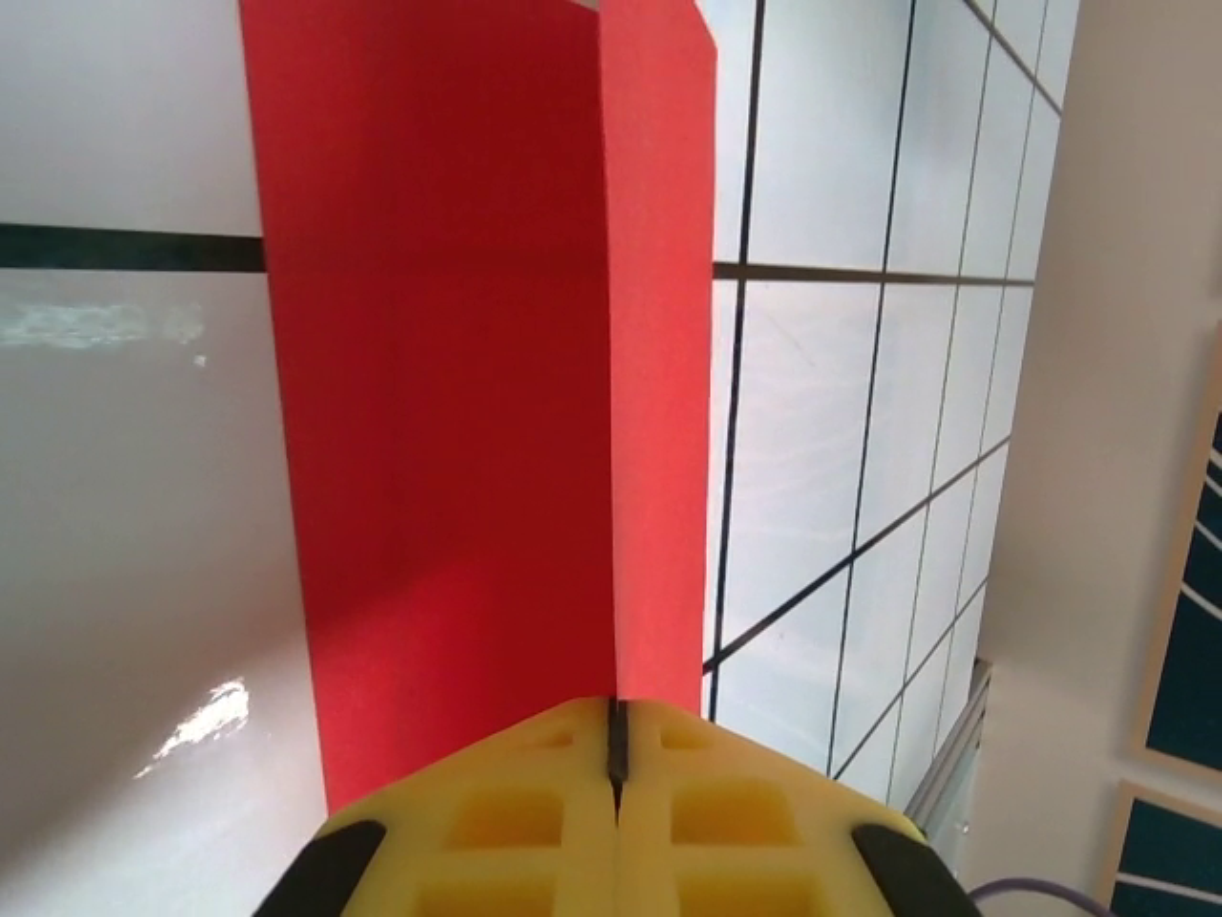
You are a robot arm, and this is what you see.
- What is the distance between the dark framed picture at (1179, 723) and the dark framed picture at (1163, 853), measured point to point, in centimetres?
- ~11.0 centimeters
